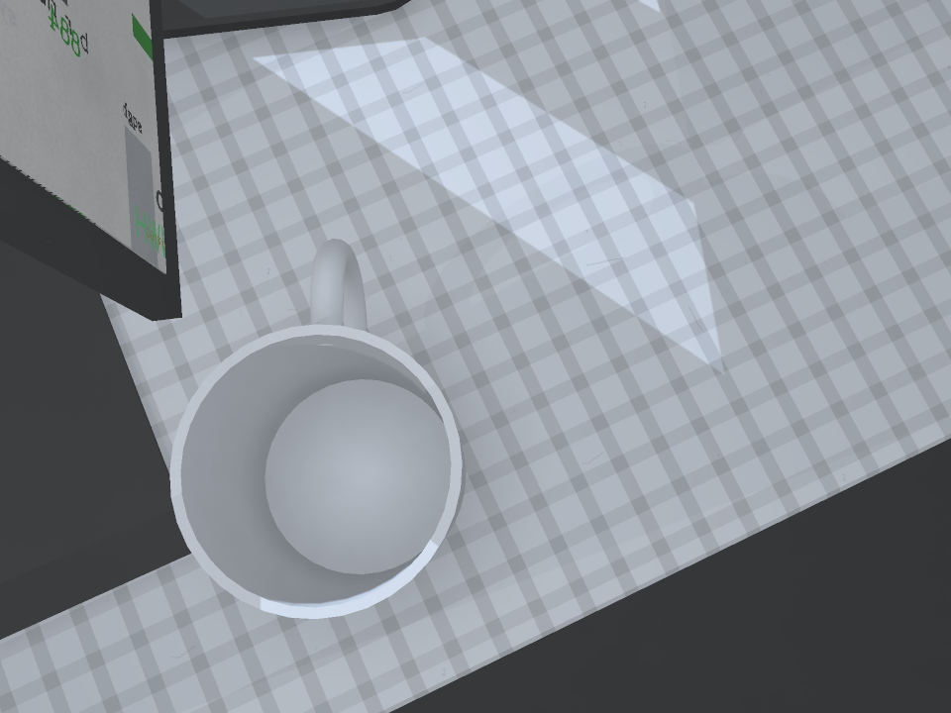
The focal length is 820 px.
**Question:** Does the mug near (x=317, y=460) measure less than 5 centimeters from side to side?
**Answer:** No.

